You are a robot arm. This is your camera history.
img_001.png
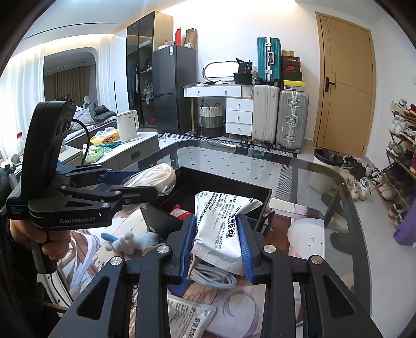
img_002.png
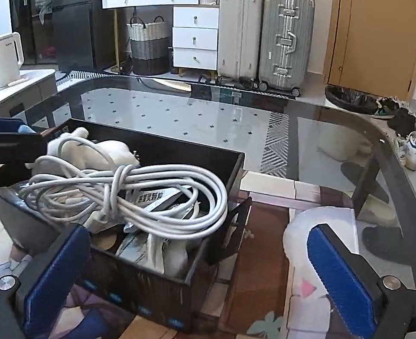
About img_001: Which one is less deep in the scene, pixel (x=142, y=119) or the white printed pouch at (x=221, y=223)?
the white printed pouch at (x=221, y=223)

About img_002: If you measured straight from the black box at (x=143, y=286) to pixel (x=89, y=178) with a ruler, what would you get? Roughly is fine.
3 inches

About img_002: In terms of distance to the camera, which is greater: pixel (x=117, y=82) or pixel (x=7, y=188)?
pixel (x=117, y=82)

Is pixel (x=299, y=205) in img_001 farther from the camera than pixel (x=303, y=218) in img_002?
yep

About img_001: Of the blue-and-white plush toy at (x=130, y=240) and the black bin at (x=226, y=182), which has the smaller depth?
the blue-and-white plush toy

